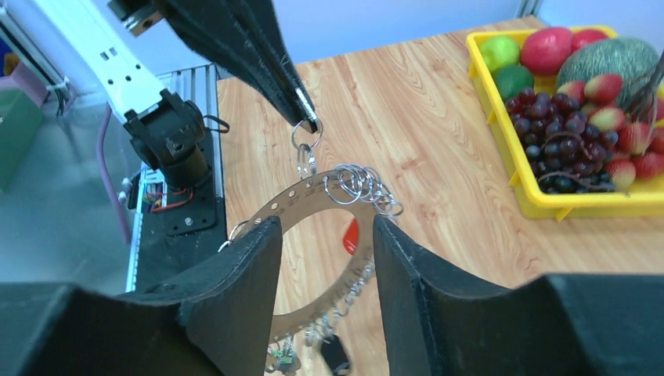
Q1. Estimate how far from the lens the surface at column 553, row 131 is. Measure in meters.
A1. 0.415 meters

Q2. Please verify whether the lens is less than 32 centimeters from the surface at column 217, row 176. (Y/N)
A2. N

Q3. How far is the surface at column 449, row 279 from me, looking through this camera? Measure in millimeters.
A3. 79 millimeters

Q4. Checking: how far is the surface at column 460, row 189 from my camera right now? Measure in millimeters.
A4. 481 millimeters

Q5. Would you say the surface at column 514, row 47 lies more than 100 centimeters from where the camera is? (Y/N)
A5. N

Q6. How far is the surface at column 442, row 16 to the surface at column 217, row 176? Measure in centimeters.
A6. 59.7 centimeters

